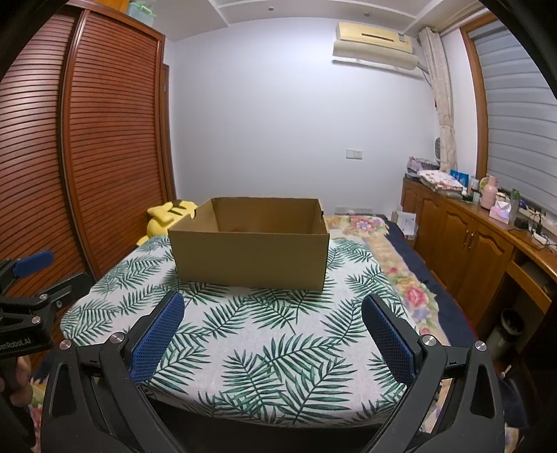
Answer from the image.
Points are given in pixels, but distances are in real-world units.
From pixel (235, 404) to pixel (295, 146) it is 82 in.
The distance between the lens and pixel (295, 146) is 78 in.
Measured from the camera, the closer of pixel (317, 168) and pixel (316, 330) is pixel (316, 330).
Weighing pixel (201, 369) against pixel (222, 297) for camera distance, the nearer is pixel (201, 369).
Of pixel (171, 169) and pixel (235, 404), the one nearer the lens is pixel (235, 404).
